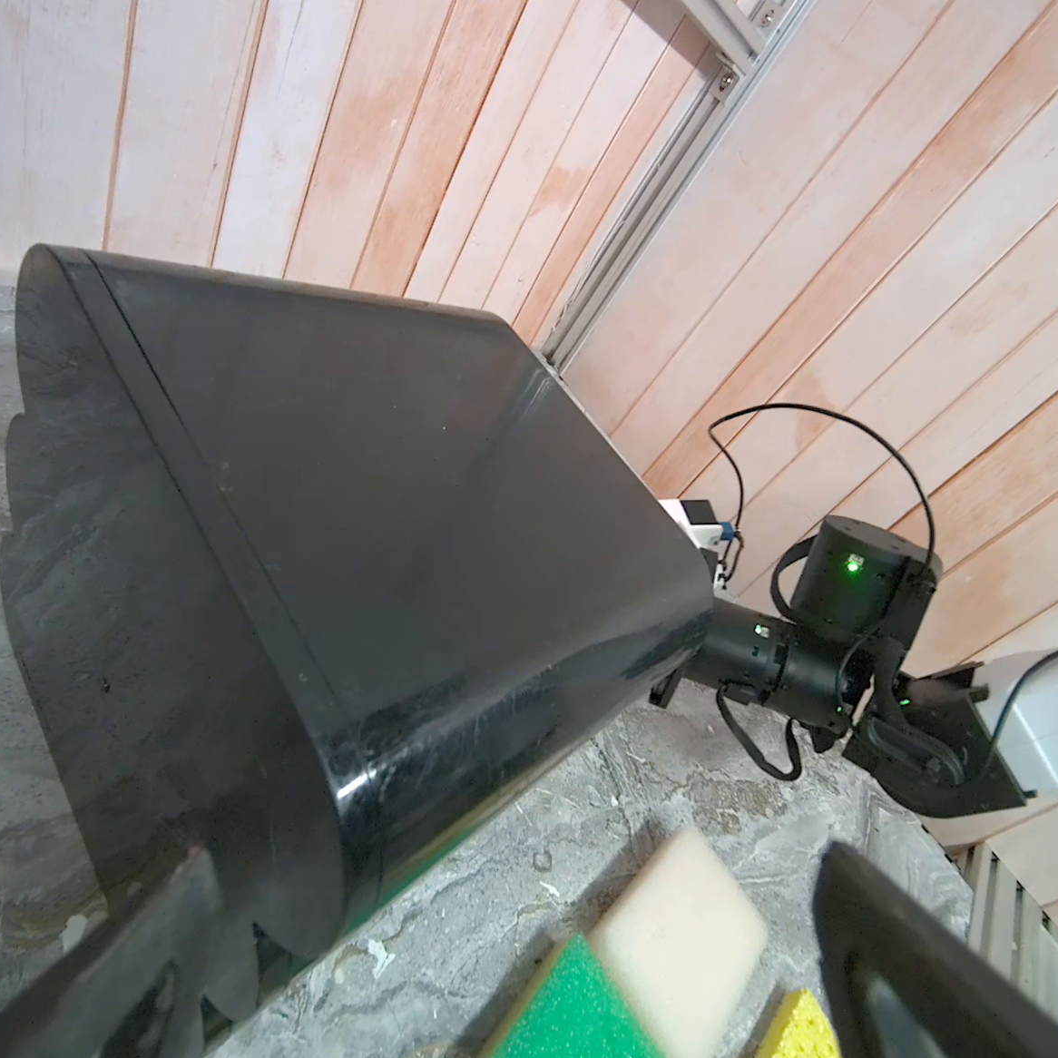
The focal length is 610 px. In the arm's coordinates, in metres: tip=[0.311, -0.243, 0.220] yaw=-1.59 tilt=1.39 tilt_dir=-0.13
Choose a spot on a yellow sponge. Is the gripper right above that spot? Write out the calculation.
Yellow sponge: at (797, 1020)
Spot straight below the gripper: below the picture
Error right in the picture ~ 0.297 m
Error up in the picture ~ 0.061 m
Picture right, in the arm's axes = (cos(yaw), sin(yaw)) = (cos(-1.59), sin(-1.59)) = (-0.019, -1.000)
Picture up, in the arm's axes = (-sin(yaw), cos(yaw)) = (1.000, -0.019)
Move = error right * picture right + error up * picture up = 0.297 * (-0.019, -1.000) + 0.061 * (1.000, -0.019) = (0.055, -0.298) m
Goal = tip + move = (0.311, -0.243) + (0.055, -0.298) = (0.366, -0.541) m
Length of the move = sqrt(0.055**2 + (-0.298)**2) = 0.303 m
Lined up (within 0.02 m)? 0.303 >= 0.02, so no
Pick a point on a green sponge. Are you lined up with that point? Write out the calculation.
Green sponge: at (567, 1016)
Spot straight below the gripper: below the picture
Error right in the picture ~ 0.136 m
Error up in the picture ~ 0.041 m
Picture right, in the arm's axes = (cos(yaw), sin(yaw)) = (cos(-1.59), sin(-1.59)) = (-0.019, -1.000)
Picture up, in the arm's axes = (-sin(yaw), cos(yaw)) = (1.000, -0.019)
Move = error right * picture right + error up * picture up = 0.136 * (-0.019, -1.000) + 0.041 * (1.000, -0.019) = (0.038, -0.137) m
Goal = tip + move = (0.311, -0.243) + (0.038, -0.137) = (0.349, -0.380) m
Length of the move = sqrt(0.038**2 + (-0.137)**2) = 0.142 m
Lined up (within 0.02 m)? 0.142 >= 0.02, so no
